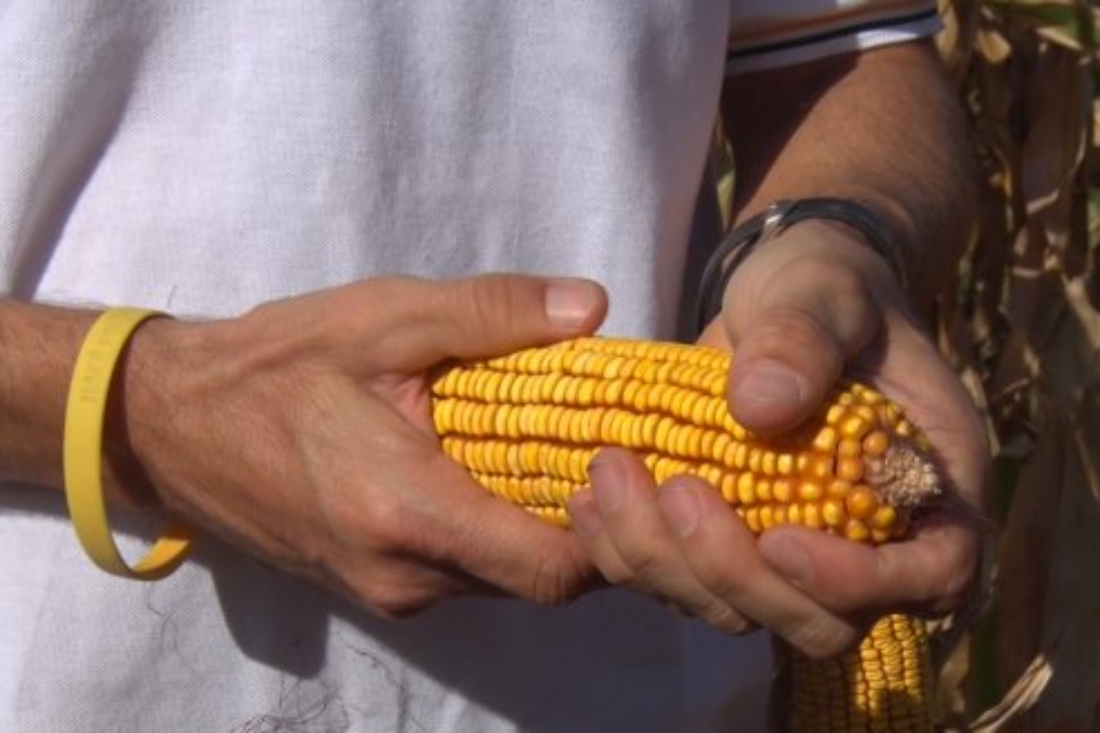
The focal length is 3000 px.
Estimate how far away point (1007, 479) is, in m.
1.400
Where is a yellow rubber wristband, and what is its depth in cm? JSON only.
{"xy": [92, 452], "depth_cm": 89.4}
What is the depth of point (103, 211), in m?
0.933
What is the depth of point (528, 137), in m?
0.969
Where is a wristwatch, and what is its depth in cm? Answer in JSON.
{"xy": [779, 224], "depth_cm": 96.2}
